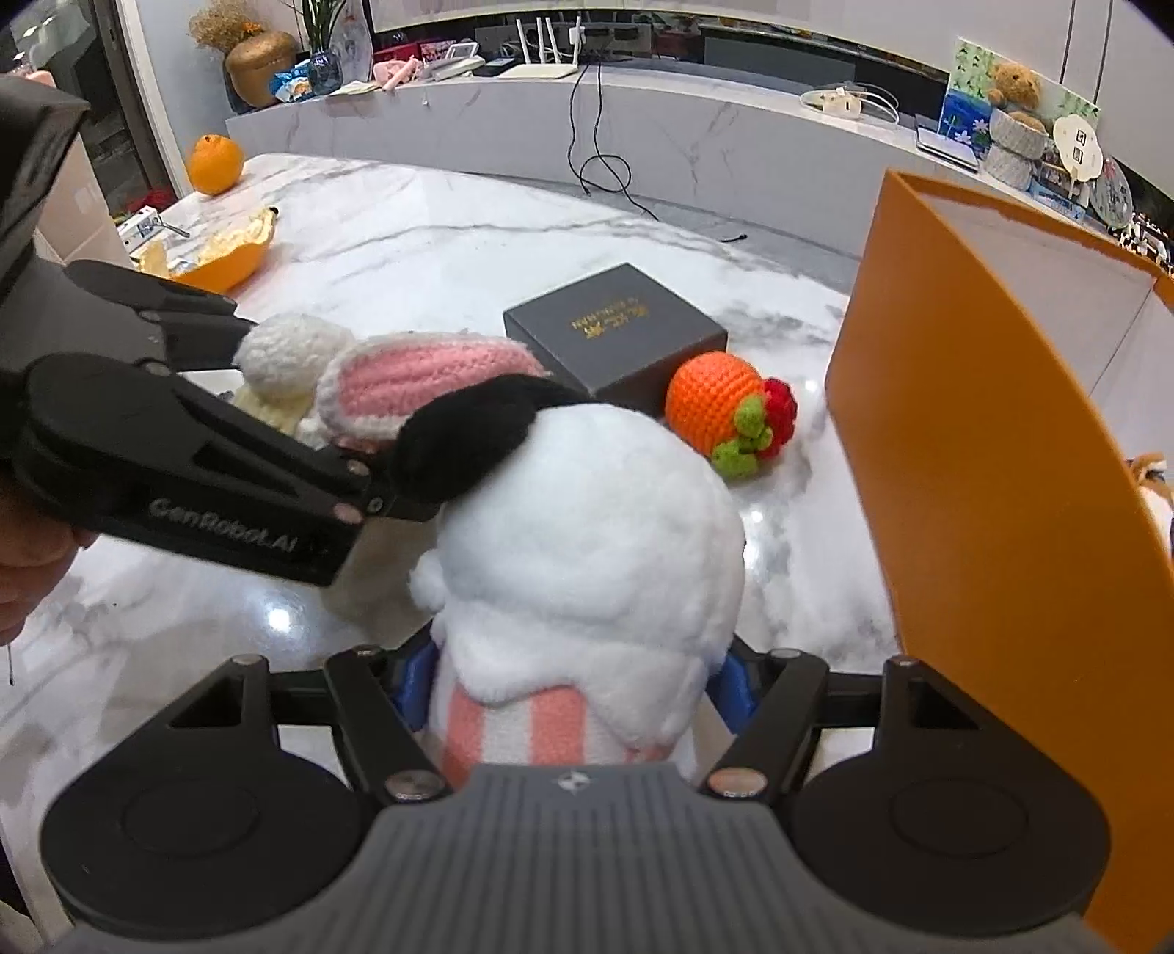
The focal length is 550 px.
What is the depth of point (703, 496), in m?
0.10
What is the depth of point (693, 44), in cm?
110.9
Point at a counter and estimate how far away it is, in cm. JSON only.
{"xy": [455, 243], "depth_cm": 32.0}
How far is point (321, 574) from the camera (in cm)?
11.8
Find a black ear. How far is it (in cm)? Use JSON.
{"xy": [462, 440], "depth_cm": 9.5}
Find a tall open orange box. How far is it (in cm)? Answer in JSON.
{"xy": [982, 411], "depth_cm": 11.0}
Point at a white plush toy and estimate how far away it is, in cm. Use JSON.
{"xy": [587, 542], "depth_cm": 9.2}
